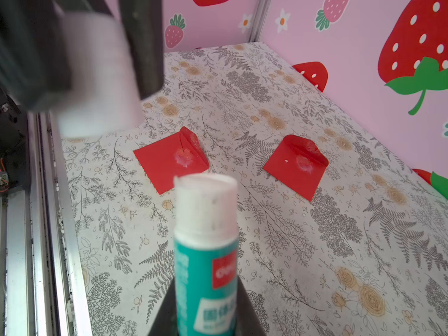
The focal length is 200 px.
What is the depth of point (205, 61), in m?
0.611
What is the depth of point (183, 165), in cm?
37.7
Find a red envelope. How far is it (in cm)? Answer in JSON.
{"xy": [296, 163], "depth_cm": 42.0}
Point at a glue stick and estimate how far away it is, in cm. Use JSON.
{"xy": [209, 265], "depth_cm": 5.5}
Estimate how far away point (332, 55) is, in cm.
55.1
